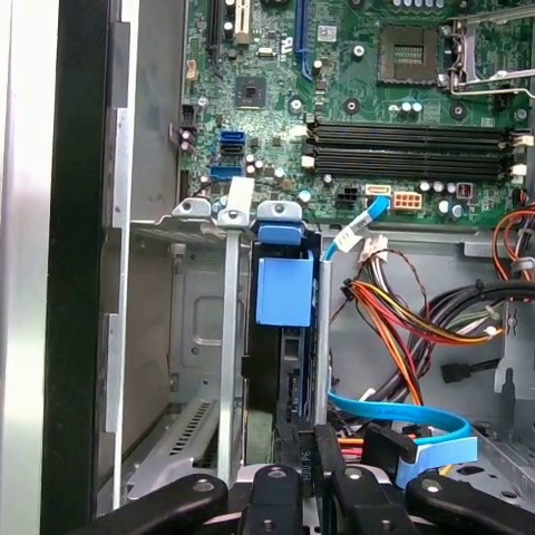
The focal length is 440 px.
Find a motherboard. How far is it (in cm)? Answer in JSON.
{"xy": [320, 99], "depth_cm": 31.6}
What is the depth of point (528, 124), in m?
0.32
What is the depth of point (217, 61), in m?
0.31
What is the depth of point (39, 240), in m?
0.34
